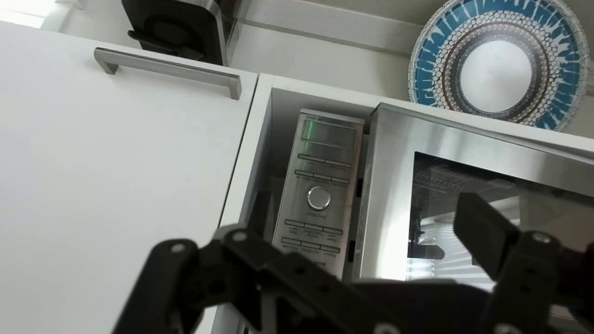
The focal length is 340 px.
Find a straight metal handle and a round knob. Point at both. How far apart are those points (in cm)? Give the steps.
Straight metal handle: pixel (169, 72), depth ≈ 39.9 cm
Round knob: pixel (318, 199), depth ≈ 39.4 cm
Offset in the image plane ≈ 22.9 cm
Depth offset = 39.9 − 39.4 = 0.5 cm
Total distance = √(offset in the image plane² + depth offset²) = √(22.9² + 0.5²) = 22.9 cm
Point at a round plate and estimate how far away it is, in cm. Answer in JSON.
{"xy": [499, 74], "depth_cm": 77.3}
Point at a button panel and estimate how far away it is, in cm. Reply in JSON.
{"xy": [320, 153], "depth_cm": 41.7}
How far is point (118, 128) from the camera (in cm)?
41.1
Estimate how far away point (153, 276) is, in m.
0.10
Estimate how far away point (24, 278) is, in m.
0.35
